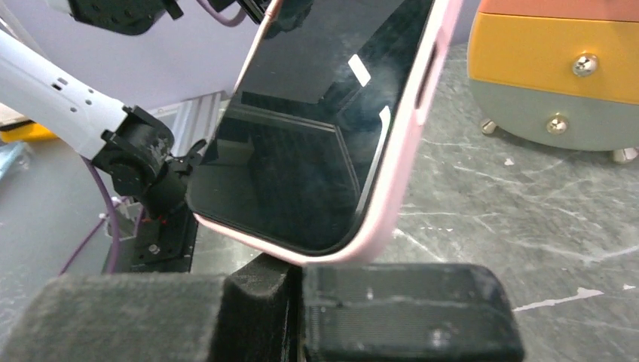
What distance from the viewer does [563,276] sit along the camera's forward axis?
0.32 metres

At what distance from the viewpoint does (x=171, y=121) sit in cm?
65.6

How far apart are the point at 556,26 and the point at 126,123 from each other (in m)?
0.48

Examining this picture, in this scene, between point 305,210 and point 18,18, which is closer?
point 305,210

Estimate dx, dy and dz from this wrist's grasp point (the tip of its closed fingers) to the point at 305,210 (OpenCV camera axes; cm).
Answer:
(0.1, -1.1, -6.8)

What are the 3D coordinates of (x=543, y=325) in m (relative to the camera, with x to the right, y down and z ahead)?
(0.201, 0.134, 0.298)

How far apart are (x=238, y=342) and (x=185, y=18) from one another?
26.12 inches

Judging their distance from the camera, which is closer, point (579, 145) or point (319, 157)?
point (319, 157)

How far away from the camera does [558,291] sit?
315 millimetres

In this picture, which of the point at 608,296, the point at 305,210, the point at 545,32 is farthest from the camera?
the point at 545,32

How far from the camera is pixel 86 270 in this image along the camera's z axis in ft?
1.44

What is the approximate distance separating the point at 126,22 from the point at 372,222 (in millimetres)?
275

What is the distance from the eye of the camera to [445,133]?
486mm

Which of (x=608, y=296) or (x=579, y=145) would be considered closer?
(x=608, y=296)

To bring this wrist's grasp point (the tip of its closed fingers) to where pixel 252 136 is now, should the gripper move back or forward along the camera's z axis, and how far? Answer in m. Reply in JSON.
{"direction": "back", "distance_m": 0.049}

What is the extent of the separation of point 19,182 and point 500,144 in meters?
0.84

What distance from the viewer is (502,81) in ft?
1.26

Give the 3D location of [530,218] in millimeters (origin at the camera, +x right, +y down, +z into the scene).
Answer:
(235, 44, 371)

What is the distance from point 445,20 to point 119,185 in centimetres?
42.7

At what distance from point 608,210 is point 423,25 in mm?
408

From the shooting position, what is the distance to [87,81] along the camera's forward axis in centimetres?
63.8

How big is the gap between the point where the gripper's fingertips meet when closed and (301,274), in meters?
0.07

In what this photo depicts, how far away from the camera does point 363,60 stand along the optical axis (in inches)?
3.47

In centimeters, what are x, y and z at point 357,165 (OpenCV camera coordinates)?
(0.8, -0.3, 7.8)

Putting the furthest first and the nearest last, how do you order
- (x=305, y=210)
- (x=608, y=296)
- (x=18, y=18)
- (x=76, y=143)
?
1. (x=18, y=18)
2. (x=76, y=143)
3. (x=608, y=296)
4. (x=305, y=210)

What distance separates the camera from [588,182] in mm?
387

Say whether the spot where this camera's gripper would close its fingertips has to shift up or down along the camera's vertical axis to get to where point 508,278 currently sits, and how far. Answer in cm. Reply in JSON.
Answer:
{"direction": "down", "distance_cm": 8.2}
